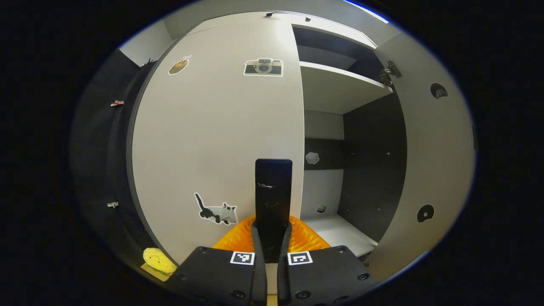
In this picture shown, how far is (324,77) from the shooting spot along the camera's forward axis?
0.219 meters

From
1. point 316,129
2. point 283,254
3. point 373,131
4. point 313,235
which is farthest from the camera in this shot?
point 316,129

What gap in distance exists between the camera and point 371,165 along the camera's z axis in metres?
0.310

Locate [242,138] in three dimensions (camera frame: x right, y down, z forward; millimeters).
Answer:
(-32, -21, 146)

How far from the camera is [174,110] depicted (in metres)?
0.140

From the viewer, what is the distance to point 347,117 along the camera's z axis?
0.415 m

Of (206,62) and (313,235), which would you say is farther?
(206,62)

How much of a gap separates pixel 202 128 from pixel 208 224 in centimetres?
14.1

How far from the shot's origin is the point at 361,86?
8.63 inches

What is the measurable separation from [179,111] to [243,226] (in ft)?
0.562

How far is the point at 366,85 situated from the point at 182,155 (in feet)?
1.231

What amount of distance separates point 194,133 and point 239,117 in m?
0.059

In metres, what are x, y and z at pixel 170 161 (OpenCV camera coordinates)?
(-0.130, 0.008, 0.141)

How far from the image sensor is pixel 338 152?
1.456 feet

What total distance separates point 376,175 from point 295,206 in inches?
11.50

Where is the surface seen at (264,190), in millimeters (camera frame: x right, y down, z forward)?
(-5, 32, 107)

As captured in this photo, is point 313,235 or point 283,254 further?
point 313,235

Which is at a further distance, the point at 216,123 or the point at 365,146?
the point at 365,146

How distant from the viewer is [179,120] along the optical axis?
141 millimetres

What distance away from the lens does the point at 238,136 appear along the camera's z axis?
146 millimetres

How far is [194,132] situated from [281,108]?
0.109m

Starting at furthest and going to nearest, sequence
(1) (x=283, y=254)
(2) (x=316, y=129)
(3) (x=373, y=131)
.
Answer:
1. (2) (x=316, y=129)
2. (3) (x=373, y=131)
3. (1) (x=283, y=254)

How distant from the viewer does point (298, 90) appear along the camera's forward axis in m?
0.150
